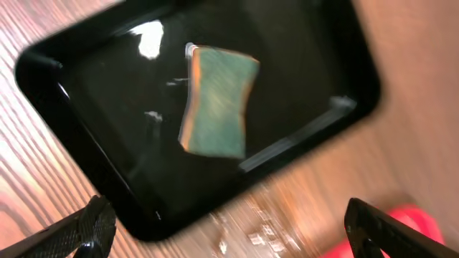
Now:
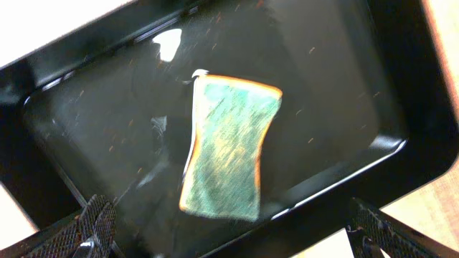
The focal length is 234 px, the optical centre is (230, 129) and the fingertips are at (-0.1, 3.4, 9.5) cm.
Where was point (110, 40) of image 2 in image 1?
[125, 21]
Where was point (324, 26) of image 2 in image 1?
[286, 11]
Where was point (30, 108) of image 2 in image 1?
[62, 76]
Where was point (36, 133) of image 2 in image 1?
[67, 96]
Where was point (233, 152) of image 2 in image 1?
[224, 105]
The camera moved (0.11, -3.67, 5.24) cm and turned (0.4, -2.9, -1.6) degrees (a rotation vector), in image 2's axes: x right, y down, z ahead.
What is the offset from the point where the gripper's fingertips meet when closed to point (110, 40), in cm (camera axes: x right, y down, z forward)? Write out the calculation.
Same point in image 1: (125, 21)
Lens distortion: small
Corrected for the turn = (125, 21) rotated by (-0.4, 2.9, 1.6) degrees = (142, 23)
Disparity in x = 142 - 110 = 32 px
Pixels from centre = 142 - 230 = -88 px
Depth = (focal length * move right - pixels from centre * move ahead) / disparity = (234 * 0.11 - (-88) * 5.24) / 32 = (25.74 - (-461.12)) / 32 = 486.86 / 32 = 15.2 cm
Right of the camera = (x - centre x) * depth / focal length = (110 - 230) * 15.2 / 234 = -7.8 cm
Down from the camera = (y - centre y) * depth / focal length = (40 - 129) * 15.2 / 234 = -5.8 cm
Offset = (right, down, depth) - fingertips = (-7.8, -5.8, 15.2) - (-0.1, 3.4, 9.5) = (-7.7, -9.2, 5.7) cm
Between the fingers? no
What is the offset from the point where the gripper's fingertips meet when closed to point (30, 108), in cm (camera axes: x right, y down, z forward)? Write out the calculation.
Same point in image 1: (62, 76)
Lens distortion: small
Corrected for the turn = (62, 76) rotated by (-0.4, 2.9, 1.6) degrees = (81, 75)
Disparity in x = 81 - 30 = 51 px
Pixels from centre = 81 - 230 = -149 px
Depth = (focal length * move right - pixels from centre * move ahead) / disparity = (234 * 0.11 - (-149) * 5.24) / 51 = (25.74 - (-780.76)) / 51 = 806.5 / 51 = 15.8 cm
Right of the camera: about -13.7 cm
Down from the camera: about -1.5 cm
Offset = (right, down, depth) - fingertips = (-13.7, -1.5, 15.8) - (-0.1, 3.4, 9.5) = (-13.6, -4.9, 6.3) cm
Between the fingers? no
